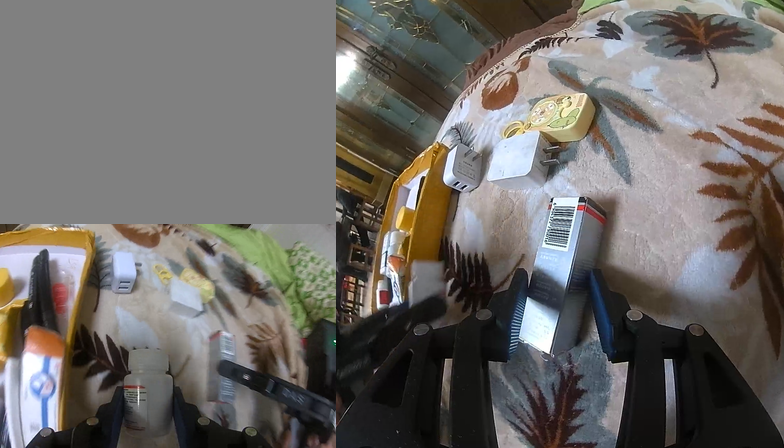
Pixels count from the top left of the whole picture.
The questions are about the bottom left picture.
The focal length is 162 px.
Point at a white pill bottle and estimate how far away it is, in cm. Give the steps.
Location: (148, 381)
Endpoints: (124, 392), (173, 392)
Apparent span = 173 - 124 = 49 px
True span: about 3.3 cm
Depth = focal length * true span / apparent span = 162 * 3.3 / 49 = 10.9 cm
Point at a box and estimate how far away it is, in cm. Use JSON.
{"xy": [226, 348], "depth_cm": 19.3}
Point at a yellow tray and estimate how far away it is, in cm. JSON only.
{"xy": [76, 297], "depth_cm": 12.7}
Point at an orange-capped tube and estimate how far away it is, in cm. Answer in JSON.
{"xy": [42, 370], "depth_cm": 9.0}
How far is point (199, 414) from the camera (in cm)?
8.6
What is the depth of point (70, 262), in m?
0.187
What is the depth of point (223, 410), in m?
0.189
